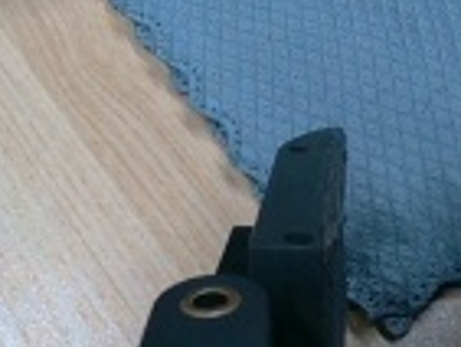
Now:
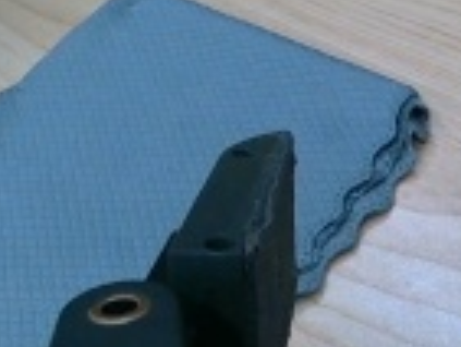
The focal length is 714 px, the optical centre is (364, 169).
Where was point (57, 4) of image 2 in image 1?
out of view
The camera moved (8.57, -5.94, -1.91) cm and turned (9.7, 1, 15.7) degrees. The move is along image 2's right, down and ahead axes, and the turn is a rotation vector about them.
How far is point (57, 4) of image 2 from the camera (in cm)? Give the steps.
Same point in image 1: out of view, so can't triangulate
Depth by eye ≈ 26.2 cm
